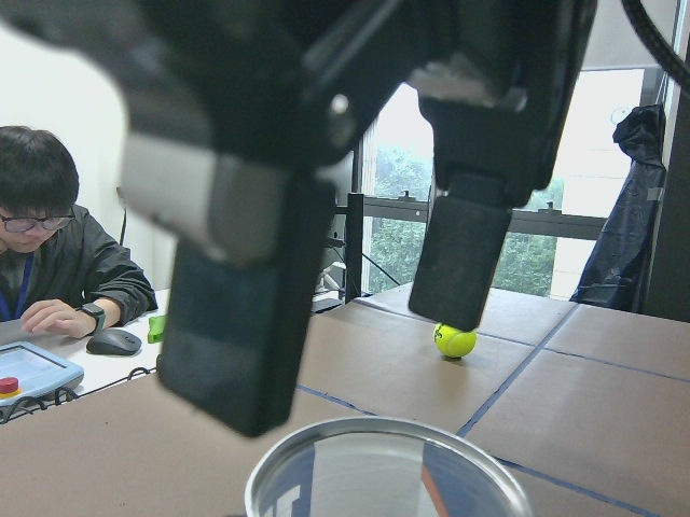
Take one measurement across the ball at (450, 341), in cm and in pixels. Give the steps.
Physical size ~ 6.3 cm
Opposite edges: (434, 338), (474, 346)
Size in pixels = sqrt((474 - 434)**2 + (346 - 338)**2) = 41 px
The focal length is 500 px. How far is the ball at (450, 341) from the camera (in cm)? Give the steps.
Depth = focal length * physical size / size in pixels = 500 * 6.3 / 41 = 76.8 cm
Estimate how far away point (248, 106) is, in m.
0.078
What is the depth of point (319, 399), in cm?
64.2
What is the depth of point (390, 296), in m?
1.176
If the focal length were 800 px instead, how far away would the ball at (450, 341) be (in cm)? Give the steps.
Depth = focal length * physical size / size in pixels = 800 * 6.3 / 41 = 122.9 cm
